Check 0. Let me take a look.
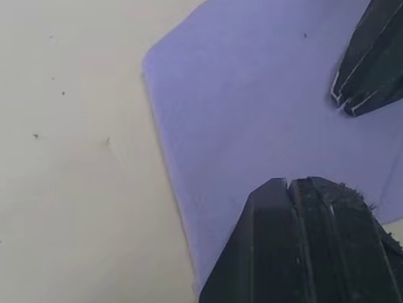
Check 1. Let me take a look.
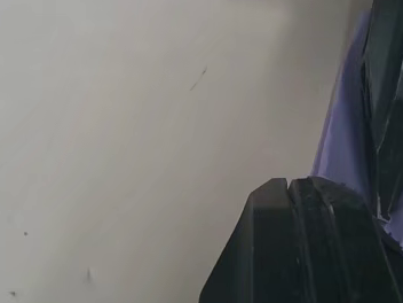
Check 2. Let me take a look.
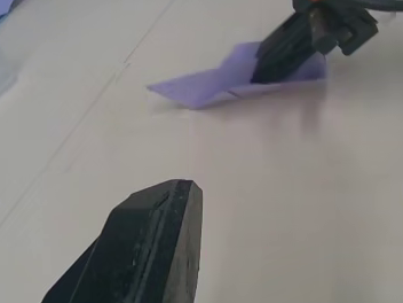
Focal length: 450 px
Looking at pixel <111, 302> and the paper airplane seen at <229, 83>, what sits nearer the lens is pixel <111, 302>.
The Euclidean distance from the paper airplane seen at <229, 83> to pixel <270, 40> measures 4.9 cm.
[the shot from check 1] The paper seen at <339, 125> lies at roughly 10.3 cm from the camera.
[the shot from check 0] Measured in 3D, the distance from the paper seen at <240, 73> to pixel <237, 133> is 2.0 cm.
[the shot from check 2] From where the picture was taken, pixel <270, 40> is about 34.6 cm away.
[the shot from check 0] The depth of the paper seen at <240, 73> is 12.0 cm.
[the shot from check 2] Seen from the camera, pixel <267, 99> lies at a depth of 35.5 cm.
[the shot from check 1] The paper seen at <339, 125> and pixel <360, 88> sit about 1.1 cm from each other.
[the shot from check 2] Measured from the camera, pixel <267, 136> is 32.5 cm away.
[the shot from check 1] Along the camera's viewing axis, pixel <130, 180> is 13.3 cm out.
